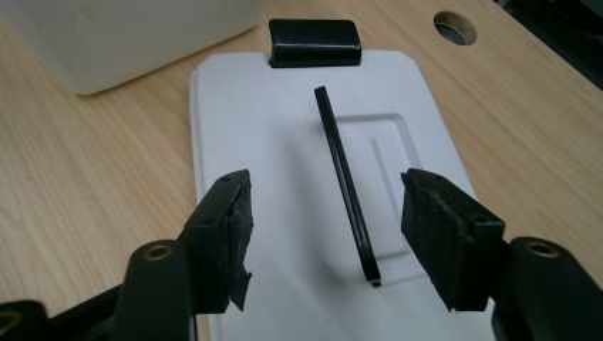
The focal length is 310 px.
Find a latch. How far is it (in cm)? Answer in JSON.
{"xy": [313, 43], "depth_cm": 22.1}
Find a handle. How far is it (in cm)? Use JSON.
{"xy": [349, 185], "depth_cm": 18.1}
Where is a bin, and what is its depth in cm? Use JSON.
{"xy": [128, 36], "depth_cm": 19.1}
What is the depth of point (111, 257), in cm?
17.6
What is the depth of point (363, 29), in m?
0.294
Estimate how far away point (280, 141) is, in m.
0.198
